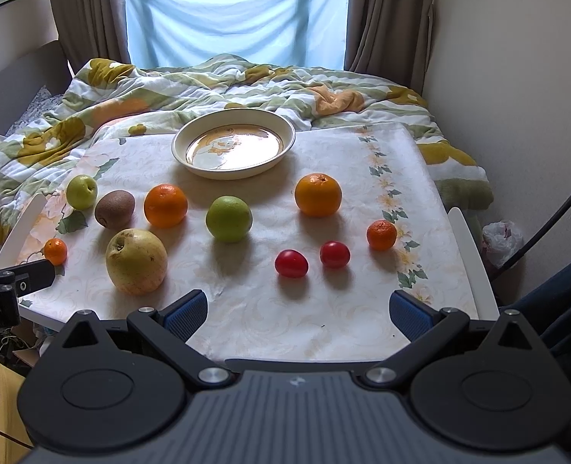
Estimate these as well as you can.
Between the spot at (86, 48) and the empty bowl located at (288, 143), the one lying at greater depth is the spot at (86, 48).
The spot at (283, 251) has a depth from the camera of 30.4 cm.
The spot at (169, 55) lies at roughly 138.1 cm from the camera.
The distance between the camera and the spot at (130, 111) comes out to 89.1 cm.
